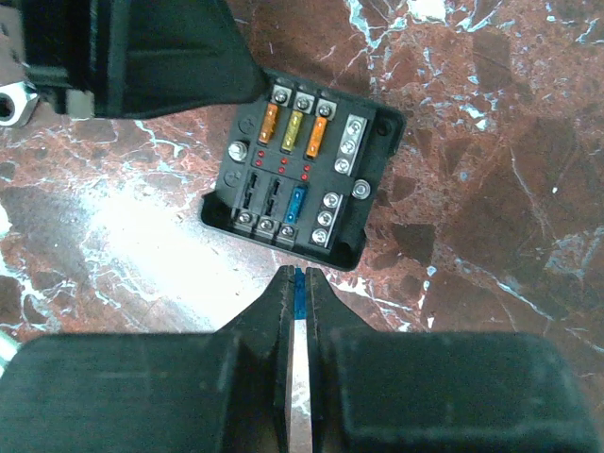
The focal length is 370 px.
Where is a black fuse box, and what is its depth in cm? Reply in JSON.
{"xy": [309, 150], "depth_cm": 19.1}
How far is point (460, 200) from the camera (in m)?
0.214
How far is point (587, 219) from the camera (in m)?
0.212
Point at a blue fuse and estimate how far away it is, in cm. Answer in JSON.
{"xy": [298, 195], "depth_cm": 19.6}
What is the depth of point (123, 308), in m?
0.236
